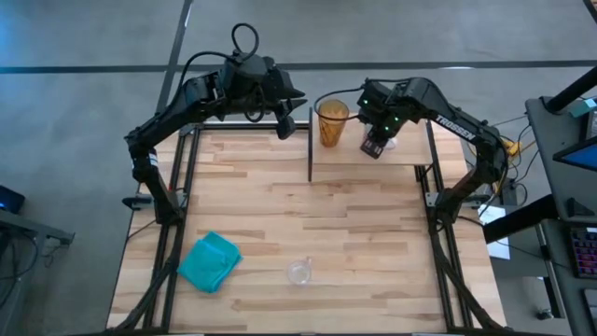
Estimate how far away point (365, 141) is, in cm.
79.1
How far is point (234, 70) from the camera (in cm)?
52.4
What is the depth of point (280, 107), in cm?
65.0
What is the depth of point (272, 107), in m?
0.644
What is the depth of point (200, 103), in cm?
55.2
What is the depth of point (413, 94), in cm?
62.9
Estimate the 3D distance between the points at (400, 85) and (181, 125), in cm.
49.7
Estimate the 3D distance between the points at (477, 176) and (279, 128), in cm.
48.9
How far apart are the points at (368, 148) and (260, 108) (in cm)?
31.7
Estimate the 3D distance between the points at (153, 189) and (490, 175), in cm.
83.0
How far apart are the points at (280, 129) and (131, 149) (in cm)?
31.3
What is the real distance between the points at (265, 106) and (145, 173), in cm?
31.3
